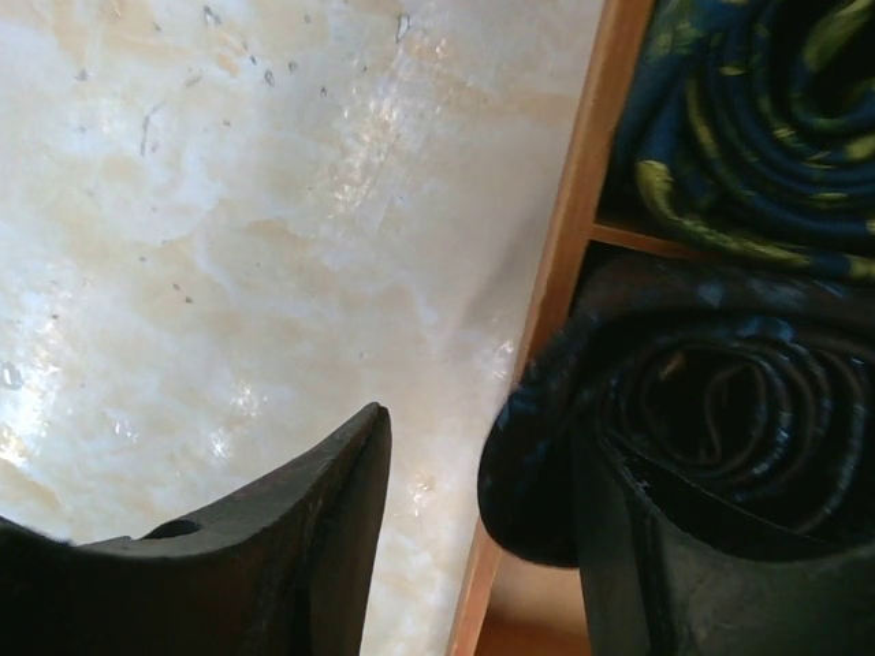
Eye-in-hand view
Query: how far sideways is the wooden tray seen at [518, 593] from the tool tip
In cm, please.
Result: Right: 1.4 centimeters.
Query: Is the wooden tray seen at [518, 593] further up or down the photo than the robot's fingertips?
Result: Down.
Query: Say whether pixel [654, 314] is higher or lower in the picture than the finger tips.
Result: Higher.
